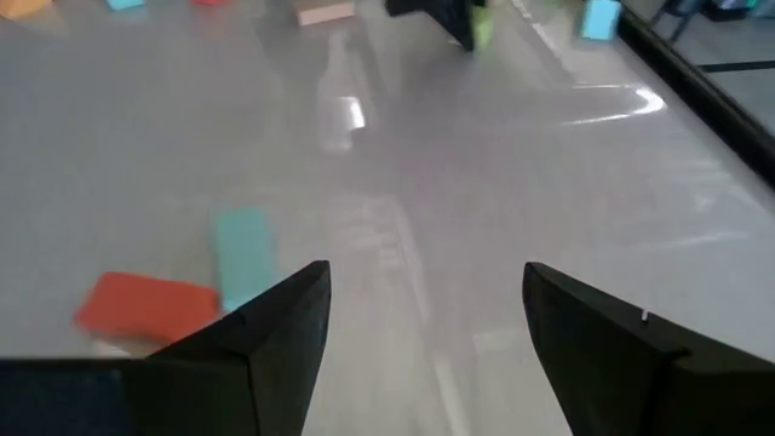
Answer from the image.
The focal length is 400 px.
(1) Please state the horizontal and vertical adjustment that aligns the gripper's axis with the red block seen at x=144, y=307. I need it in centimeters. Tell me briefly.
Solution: About 13.5 centimetres left and 5.9 centimetres down.
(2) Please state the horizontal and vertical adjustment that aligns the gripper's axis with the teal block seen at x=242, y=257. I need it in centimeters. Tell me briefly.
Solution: You'd move 9.2 centimetres left and 4.5 centimetres down.
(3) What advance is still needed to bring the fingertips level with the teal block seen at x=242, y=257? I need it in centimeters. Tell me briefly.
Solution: Approx. 10.5 centimetres.
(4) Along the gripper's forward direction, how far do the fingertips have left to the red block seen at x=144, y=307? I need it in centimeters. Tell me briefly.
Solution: The red block seen at x=144, y=307: 7.6 centimetres.
